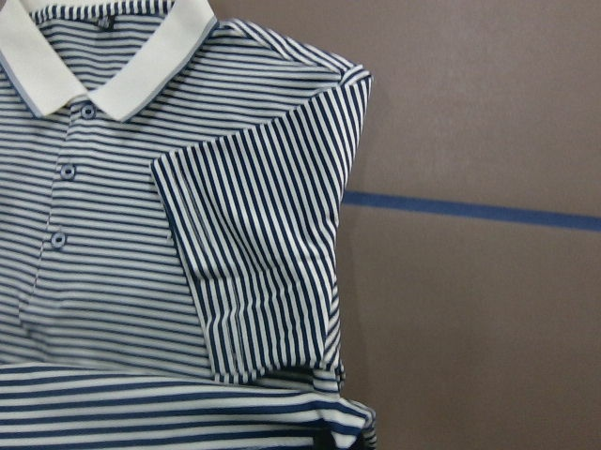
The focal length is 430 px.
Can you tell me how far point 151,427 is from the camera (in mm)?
235

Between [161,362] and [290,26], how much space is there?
26.3cm

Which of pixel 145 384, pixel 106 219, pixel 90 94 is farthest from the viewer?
pixel 90 94

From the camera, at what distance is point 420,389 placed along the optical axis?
27.1 centimetres

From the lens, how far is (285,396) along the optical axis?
0.775 feet

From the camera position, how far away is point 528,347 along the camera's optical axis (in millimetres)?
272

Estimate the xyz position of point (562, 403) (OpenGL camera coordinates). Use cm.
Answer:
(15.9, -11.0, -26.4)

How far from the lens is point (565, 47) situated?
12.43 inches

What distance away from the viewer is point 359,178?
305mm

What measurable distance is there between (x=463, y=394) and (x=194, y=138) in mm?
248

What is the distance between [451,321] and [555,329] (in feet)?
0.211

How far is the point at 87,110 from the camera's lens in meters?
0.326

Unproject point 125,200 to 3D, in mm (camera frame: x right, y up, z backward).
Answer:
(-124, 17, -307)

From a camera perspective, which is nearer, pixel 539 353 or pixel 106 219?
pixel 539 353

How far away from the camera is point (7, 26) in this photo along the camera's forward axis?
13.74 inches

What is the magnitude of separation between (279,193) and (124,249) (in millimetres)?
113

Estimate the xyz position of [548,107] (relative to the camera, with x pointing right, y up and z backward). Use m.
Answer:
(0.175, 0.082, -0.307)

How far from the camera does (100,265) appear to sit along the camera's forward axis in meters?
0.294

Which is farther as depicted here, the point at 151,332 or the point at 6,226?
the point at 6,226

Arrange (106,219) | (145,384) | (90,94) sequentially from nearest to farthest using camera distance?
(145,384)
(106,219)
(90,94)

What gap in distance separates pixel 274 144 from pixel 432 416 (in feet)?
0.664

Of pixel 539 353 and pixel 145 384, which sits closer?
pixel 145 384

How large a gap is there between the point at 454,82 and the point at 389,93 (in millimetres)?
48
